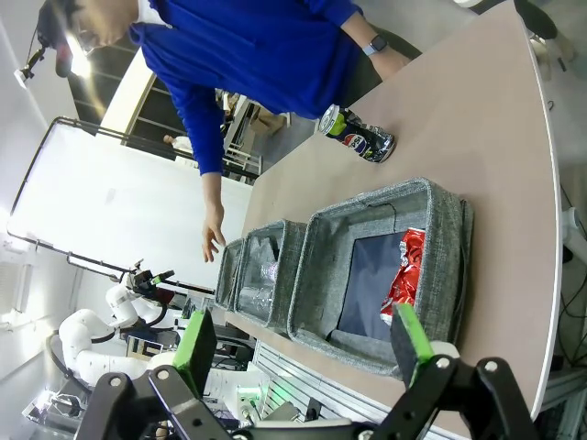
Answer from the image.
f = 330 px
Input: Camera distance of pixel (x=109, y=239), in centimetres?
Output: around 192.7 cm
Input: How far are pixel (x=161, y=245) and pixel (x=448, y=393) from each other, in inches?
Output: around 86.6 in
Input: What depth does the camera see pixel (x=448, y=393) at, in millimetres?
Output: around 92 mm
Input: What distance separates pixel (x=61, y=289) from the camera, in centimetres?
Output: around 394.1 cm
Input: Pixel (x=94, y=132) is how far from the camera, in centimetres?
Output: around 208.5 cm
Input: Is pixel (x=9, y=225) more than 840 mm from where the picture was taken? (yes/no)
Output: yes
